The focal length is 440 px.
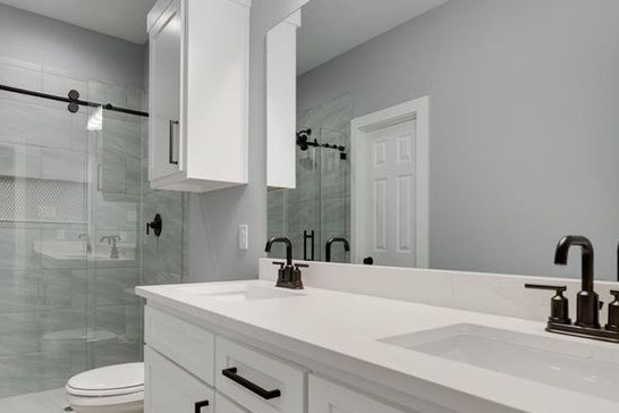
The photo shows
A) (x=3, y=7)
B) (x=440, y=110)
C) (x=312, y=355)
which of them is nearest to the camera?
(x=312, y=355)

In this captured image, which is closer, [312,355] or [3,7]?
[312,355]

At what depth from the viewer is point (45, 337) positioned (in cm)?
271

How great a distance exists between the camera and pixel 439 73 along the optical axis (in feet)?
4.12

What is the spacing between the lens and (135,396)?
1806 mm

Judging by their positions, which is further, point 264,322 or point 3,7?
point 3,7

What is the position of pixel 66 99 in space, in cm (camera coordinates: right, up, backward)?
(-156, 68, -284)

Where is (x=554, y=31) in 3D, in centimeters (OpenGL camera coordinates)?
(54, 38, -104)

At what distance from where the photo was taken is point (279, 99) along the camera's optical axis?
6.25ft

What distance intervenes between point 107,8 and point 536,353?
315cm

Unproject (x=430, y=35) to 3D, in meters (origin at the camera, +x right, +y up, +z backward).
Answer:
(0.33, 0.47, -1.29)

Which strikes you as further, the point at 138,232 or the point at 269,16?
the point at 138,232

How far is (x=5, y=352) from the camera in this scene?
2.57 m

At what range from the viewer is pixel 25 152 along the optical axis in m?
2.72

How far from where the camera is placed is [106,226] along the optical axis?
2.91 metres

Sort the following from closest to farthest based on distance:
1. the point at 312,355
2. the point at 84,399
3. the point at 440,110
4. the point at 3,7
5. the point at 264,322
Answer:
the point at 312,355 → the point at 264,322 → the point at 440,110 → the point at 84,399 → the point at 3,7

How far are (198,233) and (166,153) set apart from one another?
0.61 m

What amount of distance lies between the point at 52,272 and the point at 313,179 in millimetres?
2052

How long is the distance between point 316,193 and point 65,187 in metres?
1.96

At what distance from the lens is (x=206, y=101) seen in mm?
1940

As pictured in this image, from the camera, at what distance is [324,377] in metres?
0.71

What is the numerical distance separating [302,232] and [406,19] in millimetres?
816

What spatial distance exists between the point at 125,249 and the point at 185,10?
66.3 inches
